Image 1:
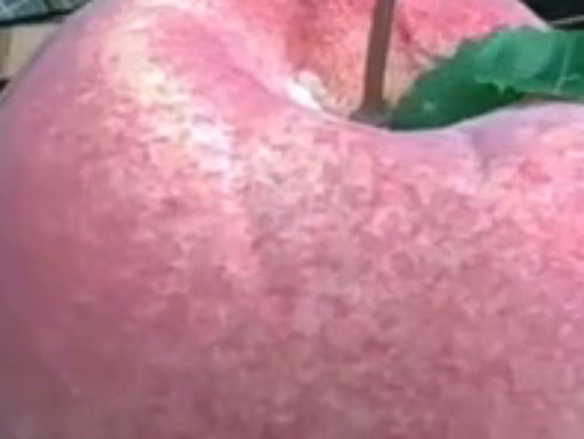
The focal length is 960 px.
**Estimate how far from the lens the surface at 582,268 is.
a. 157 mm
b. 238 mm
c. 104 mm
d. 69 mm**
d. 69 mm

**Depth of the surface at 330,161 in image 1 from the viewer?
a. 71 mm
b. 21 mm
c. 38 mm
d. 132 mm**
a. 71 mm

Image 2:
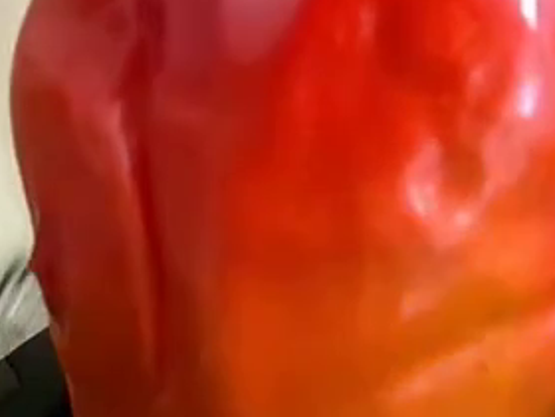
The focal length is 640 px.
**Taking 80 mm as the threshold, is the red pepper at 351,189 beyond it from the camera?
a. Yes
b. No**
b. No

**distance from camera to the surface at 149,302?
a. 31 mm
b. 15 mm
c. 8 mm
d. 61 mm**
d. 61 mm

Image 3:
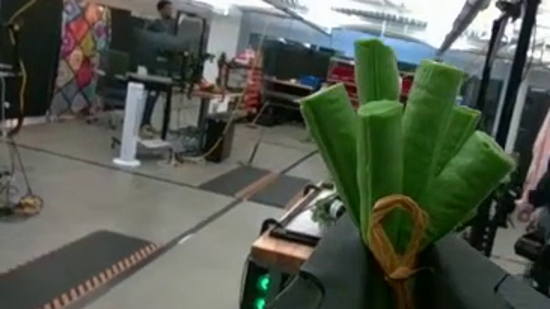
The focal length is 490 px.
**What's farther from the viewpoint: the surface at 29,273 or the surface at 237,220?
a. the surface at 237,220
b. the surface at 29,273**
a. the surface at 237,220

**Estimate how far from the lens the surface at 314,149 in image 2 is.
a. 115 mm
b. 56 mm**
b. 56 mm

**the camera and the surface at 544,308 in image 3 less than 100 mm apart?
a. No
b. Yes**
b. Yes

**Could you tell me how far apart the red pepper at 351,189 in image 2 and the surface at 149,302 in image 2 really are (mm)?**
22 mm

